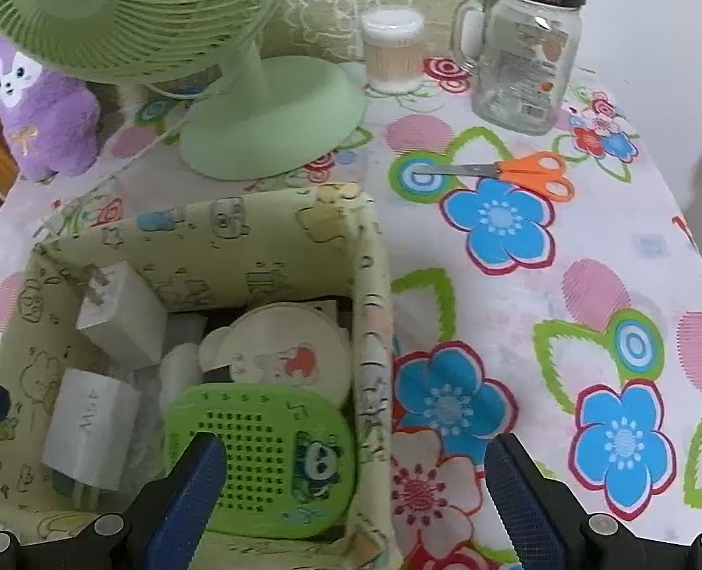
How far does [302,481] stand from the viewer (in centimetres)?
16.9

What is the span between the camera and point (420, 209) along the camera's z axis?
0.292 m

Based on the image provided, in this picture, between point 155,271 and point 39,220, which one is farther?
point 39,220

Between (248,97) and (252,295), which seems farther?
(248,97)

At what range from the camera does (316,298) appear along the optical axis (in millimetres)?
237

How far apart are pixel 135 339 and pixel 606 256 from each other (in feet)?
0.994

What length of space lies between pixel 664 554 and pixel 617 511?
0.544 ft

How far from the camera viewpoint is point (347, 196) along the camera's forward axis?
0.175 metres

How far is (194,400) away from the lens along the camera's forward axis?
0.180 metres

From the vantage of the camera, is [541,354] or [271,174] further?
[271,174]

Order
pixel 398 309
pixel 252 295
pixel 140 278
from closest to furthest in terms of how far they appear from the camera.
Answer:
1. pixel 140 278
2. pixel 252 295
3. pixel 398 309

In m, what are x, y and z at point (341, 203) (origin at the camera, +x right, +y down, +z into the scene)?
(-0.004, -0.034, 0.175)

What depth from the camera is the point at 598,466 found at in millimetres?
192

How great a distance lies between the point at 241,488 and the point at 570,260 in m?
0.247

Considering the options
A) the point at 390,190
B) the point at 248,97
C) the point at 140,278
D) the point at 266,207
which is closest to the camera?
the point at 266,207

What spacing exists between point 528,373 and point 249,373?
0.157m

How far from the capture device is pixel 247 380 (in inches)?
7.86

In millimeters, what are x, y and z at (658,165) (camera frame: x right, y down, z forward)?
(488, -207, 519)

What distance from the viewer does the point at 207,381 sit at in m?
0.200

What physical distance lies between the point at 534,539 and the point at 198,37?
0.262 metres

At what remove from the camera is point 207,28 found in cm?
19.1

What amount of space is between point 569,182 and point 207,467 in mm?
317

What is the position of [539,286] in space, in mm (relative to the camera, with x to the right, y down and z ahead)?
(122, -1, 253)
